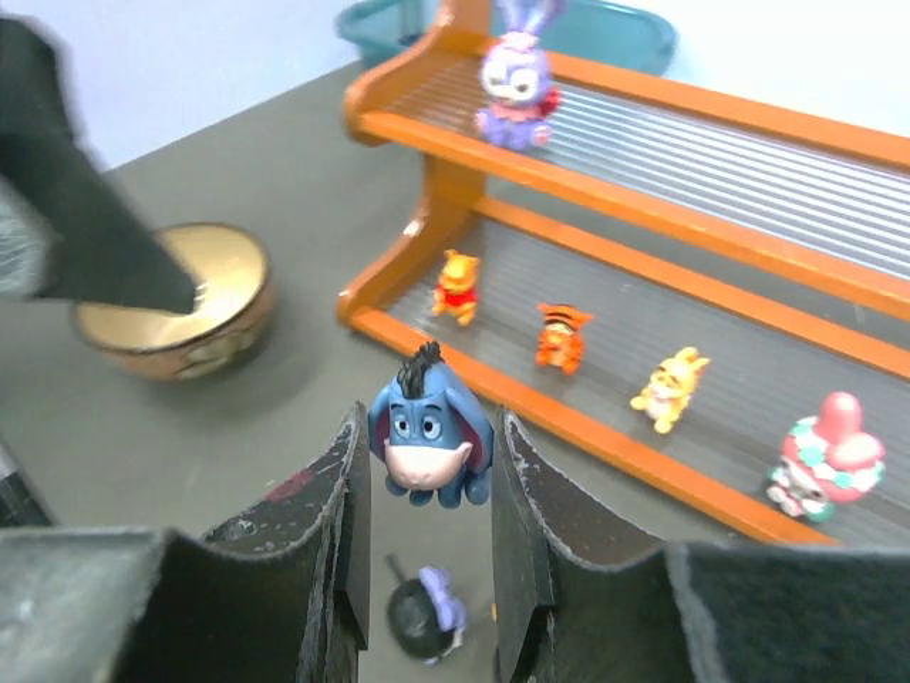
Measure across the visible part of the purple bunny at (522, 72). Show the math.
Real size ≈ 3.5 cm
Edges: (483, 68), (550, 76)
Apparent size = √((550 - 483)² + (76 - 68)²) = 67 px
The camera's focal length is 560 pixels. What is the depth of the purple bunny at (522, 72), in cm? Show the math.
Depth = focal length × real size / apparent size = 560 × 3.5 / 67 = 29.3 cm
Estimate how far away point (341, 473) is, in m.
0.105
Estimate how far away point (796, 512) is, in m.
0.309
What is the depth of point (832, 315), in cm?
43.3
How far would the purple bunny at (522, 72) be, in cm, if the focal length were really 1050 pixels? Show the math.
Depth = focal length × real size / apparent size = 1050 × 3.5 / 67 = 54.9 cm
